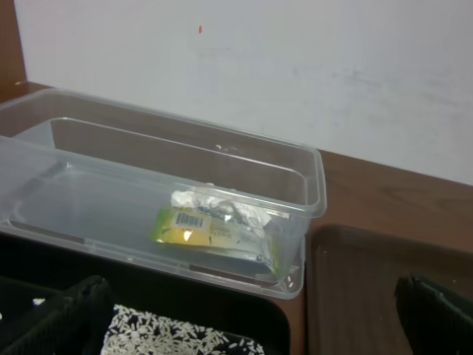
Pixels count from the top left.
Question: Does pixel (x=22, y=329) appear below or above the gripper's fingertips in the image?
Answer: Below

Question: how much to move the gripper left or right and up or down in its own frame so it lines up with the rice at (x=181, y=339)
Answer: Left 57 mm and down 161 mm

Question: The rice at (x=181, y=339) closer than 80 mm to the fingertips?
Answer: No

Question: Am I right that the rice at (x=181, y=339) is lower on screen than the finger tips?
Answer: Yes

